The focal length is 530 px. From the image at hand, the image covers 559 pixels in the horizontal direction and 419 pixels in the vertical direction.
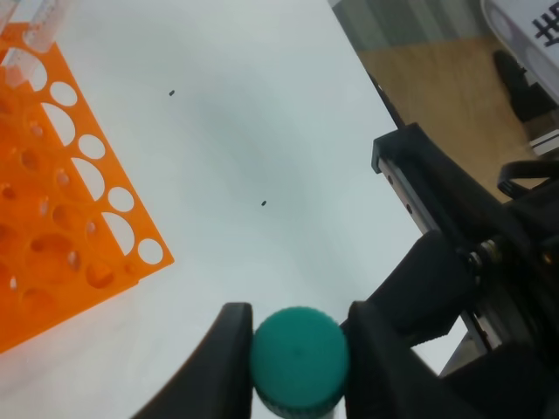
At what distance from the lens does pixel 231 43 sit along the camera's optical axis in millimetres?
532

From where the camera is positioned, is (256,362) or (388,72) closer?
(256,362)

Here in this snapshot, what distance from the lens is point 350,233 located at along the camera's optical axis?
1.760 ft

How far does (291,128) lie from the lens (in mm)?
540

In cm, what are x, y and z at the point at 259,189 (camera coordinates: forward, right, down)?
(47.3, -1.7, -1.5)

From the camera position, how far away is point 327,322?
0.349 feet

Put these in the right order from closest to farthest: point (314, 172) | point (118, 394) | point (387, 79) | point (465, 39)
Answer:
point (118, 394) → point (314, 172) → point (387, 79) → point (465, 39)

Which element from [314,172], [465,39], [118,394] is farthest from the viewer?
[465,39]

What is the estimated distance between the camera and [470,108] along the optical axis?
2.959 m

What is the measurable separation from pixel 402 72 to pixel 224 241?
2.316 metres

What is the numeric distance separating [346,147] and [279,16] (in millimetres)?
170

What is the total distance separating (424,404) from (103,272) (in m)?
0.266

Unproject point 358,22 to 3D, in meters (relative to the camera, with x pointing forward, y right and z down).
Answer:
(2.433, 0.364, -0.841)

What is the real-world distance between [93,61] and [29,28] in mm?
117

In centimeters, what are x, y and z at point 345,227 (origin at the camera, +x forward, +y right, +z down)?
(53.4, 6.7, 2.1)

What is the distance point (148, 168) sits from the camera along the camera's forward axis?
400 millimetres

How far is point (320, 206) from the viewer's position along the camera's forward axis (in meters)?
0.522

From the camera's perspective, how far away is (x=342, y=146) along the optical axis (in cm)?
59.2

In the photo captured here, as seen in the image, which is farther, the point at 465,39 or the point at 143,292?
the point at 465,39

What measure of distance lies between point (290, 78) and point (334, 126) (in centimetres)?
7.3

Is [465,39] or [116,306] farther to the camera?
[465,39]

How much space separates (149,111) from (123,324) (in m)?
0.174

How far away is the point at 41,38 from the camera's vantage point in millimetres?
302
